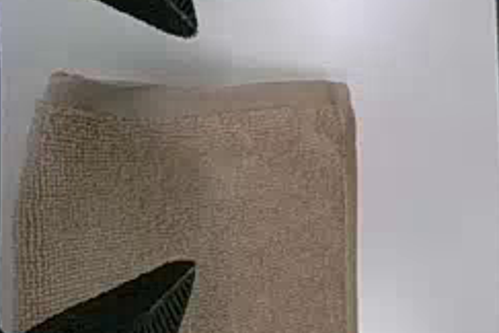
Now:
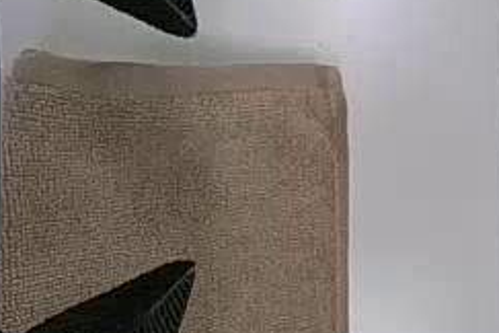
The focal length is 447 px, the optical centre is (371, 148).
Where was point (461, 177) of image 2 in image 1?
[459, 186]
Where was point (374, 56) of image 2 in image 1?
[379, 71]
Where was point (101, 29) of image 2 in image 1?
[123, 48]
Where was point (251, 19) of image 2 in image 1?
[264, 36]
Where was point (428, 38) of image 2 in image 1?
[428, 52]
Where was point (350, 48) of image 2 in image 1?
[356, 63]
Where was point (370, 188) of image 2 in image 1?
[376, 198]
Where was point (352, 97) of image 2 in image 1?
[358, 111]
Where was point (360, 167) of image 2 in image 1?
[367, 178]
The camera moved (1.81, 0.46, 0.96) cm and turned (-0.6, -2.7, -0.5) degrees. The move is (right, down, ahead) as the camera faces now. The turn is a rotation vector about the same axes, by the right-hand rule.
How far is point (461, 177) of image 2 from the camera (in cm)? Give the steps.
Same point in image 1: (459, 186)
Lens distortion: small
Without the rotation = (459, 186) rotated by (0.6, 2.7, 0.5) degrees = (481, 183)
Disparity in x = 481 - 461 = 20 px
Pixels from centre = 481 - 371 = 110 px
Depth = (focal length * move right - pixels from centre * move ahead) / disparity = (447 * 1.81 - 110 * 0.96) / 20 = (809.07 - 105.6) / 20 = 703.47 / 20 = 35.2 cm
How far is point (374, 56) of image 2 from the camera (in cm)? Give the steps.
Same point in image 1: (379, 71)
Lens distortion: small
Without the rotation = (379, 71) rotated by (0.6, 2.7, 0.5) degrees = (401, 66)
Disparity in x = 401 - 374 = 27 px
Pixels from centre = 401 - 371 = 30 px
Depth = (focal length * move right - pixels from centre * move ahead) / disparity = (447 * 1.81 - 30 * 0.96) / 27 = (809.07 - 28.8) / 27 = 780.27 / 27 = 28.9 cm
